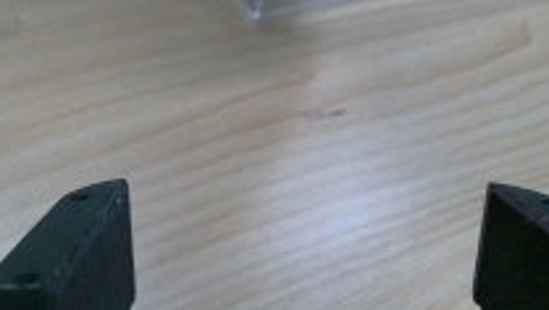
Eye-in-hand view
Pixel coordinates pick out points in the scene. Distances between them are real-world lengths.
I'd like to know the distance between the spot at column 453, row 116 and the spot at column 524, row 124.
3.4 cm.
I'd like to know the distance between the spot at column 439, row 164 and the spot at column 303, row 174.
5.7 cm.
I'd like to know the distance between the spot at column 290, row 90 and the spot at column 311, row 111.
1.3 cm.
